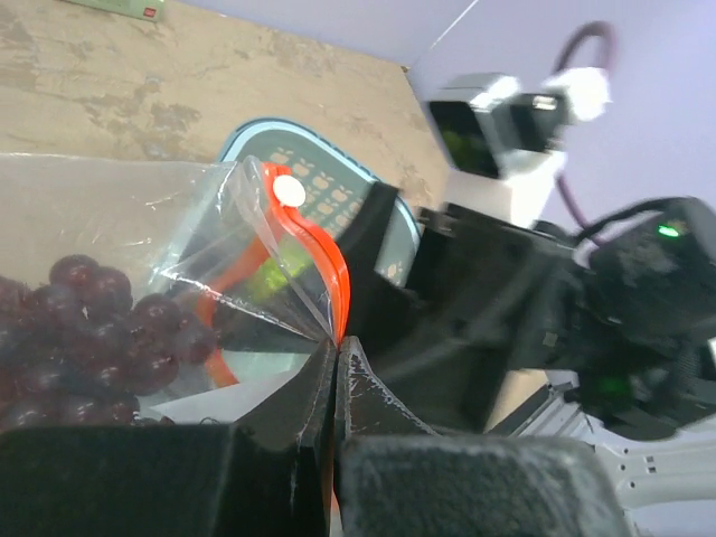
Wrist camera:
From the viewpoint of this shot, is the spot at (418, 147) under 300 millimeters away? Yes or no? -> No
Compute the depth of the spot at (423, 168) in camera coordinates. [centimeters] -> About 80.6 centimeters
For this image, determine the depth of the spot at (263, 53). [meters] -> About 0.649 meters
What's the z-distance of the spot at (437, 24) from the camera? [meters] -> About 0.853 meters
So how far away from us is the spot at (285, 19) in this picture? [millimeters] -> About 687 millimeters
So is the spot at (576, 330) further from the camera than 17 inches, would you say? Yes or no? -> No
